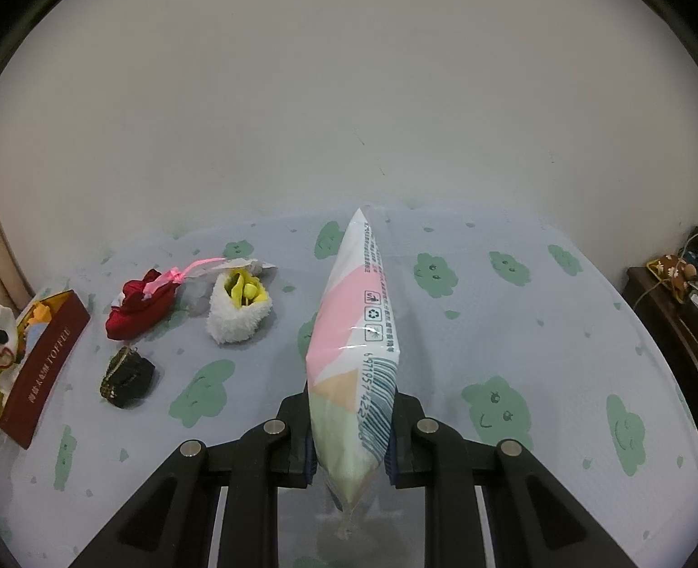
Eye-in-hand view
distance from camera to the spot at pixel (x=582, y=340): 179 mm.
depth to the counter near (x=534, y=320): 206 mm.
distance from camera to the spot at pixel (x=291, y=275): 288 mm.
the spot at pixel (x=454, y=124) camera depth: 307 mm.
the spot at pixel (x=224, y=428) camera depth: 155 mm.
distance from camera to the spot at pixel (x=467, y=103): 288 mm.
